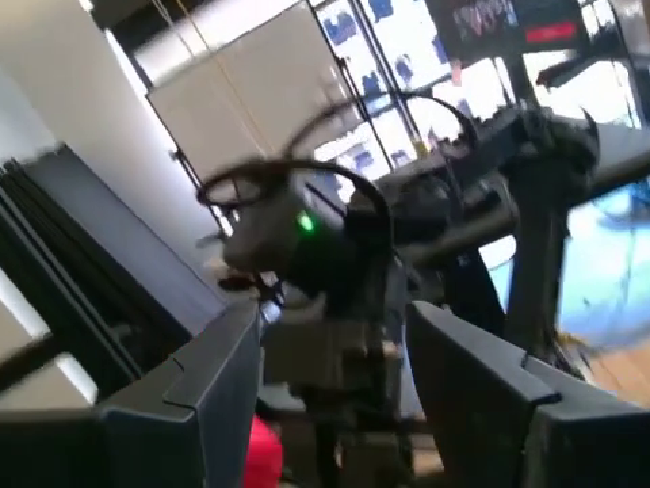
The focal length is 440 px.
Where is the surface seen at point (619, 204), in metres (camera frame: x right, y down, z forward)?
(1.604, -0.218, 2.478)

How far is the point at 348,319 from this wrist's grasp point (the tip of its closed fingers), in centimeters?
14.5

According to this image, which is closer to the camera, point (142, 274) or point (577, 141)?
point (577, 141)

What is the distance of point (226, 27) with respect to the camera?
316.4cm

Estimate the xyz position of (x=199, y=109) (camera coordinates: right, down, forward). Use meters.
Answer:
(-0.873, -0.935, 3.002)

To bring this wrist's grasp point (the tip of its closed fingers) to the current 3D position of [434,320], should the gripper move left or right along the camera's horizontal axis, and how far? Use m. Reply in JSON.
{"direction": "right", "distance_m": 0.018}

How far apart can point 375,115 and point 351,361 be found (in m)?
3.040

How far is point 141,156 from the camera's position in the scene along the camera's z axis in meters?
3.145

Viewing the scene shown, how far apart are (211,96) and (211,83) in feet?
0.292

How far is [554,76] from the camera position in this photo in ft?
7.246

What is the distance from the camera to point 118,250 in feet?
9.351

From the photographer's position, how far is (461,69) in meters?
1.103

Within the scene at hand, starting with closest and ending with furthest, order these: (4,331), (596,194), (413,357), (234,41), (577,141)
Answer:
(413,357), (577,141), (596,194), (4,331), (234,41)

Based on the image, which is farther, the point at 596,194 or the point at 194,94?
the point at 194,94

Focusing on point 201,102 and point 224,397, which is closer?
point 224,397

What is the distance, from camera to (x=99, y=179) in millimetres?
3162

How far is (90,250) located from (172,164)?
2.786 ft

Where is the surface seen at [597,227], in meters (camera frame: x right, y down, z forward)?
(1.438, -0.089, 2.395)

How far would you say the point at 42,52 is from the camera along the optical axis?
9.602 feet

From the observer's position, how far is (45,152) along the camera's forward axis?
9.698ft

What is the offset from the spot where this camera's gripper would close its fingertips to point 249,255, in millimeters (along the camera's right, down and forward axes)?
(-48, -12, 142)

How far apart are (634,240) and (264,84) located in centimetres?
230.3

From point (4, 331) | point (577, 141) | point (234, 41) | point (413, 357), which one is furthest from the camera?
point (234, 41)

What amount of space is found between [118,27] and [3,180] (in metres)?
1.394

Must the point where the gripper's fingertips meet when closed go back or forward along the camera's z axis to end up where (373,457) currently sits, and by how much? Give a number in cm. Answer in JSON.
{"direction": "forward", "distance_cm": 12.6}

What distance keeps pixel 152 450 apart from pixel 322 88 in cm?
310.5

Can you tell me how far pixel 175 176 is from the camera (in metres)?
3.188
